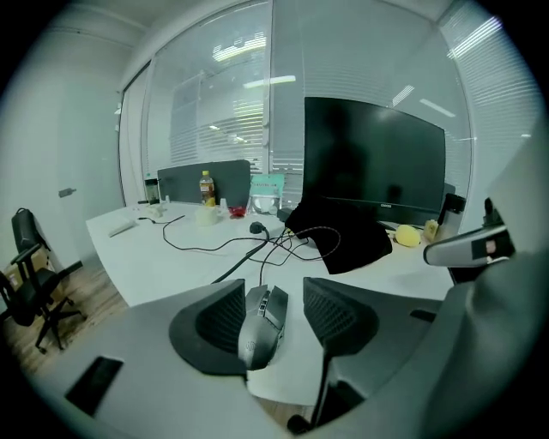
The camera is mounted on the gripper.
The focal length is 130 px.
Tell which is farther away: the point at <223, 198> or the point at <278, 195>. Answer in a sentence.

Looking at the point at <223, 198> and the point at <278, 195>, the one further back is the point at <223, 198>.

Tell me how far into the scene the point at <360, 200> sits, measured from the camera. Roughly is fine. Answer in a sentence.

In camera coordinates, the point at <360, 200> has a depth of 15 inches.

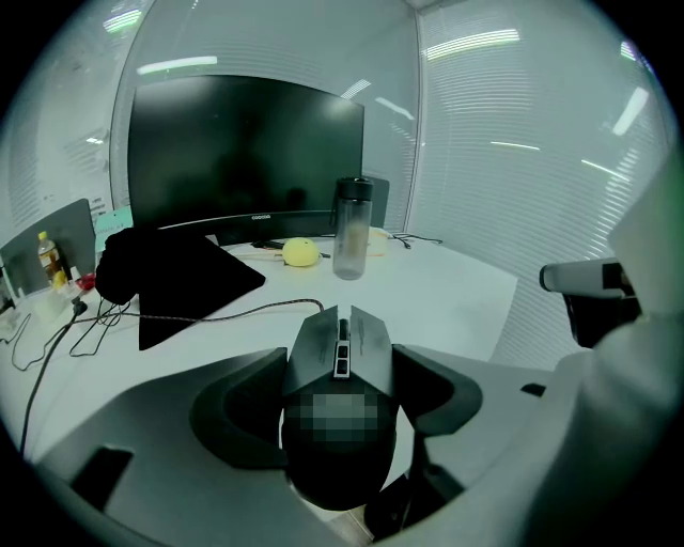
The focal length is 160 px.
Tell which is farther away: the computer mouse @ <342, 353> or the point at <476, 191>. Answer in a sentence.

Looking at the computer mouse @ <342, 353> and the point at <476, 191>, the one further back is the point at <476, 191>.

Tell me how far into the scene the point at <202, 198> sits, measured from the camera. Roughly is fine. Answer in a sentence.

In camera coordinates, the point at <202, 198> has a depth of 11 inches.

